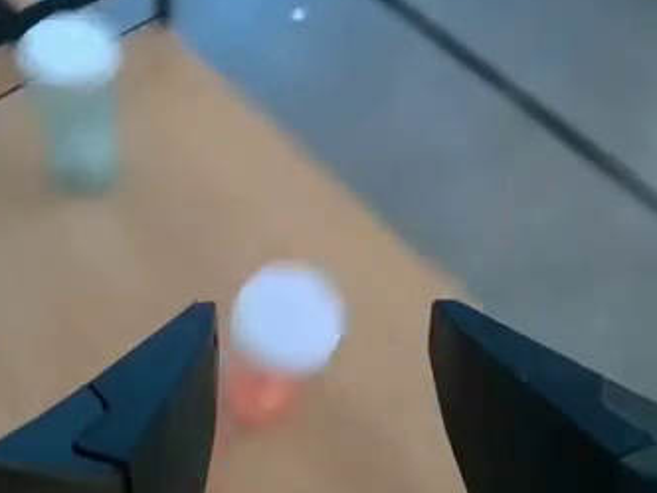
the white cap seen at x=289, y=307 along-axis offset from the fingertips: 4.0 centimeters
